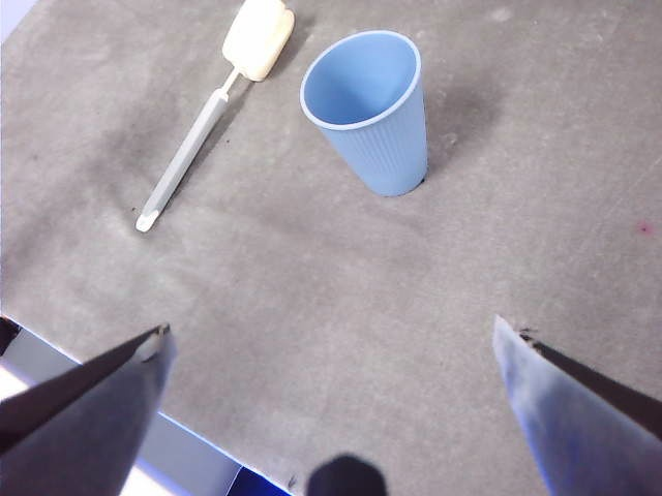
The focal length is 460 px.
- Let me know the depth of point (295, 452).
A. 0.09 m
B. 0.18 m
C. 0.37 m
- A
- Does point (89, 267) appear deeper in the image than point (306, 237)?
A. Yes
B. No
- A
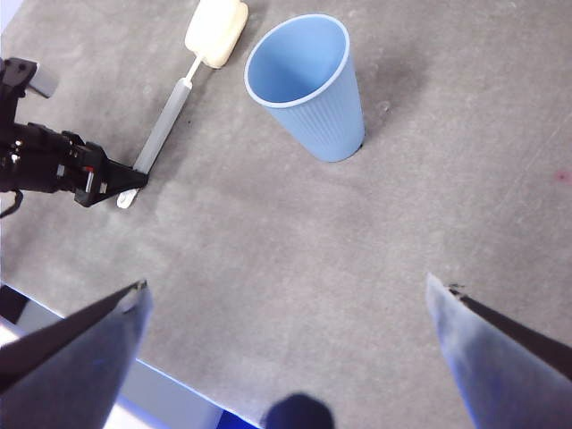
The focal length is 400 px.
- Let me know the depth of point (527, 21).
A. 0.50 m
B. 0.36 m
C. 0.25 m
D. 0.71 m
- B
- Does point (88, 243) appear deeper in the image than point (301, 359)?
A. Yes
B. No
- A
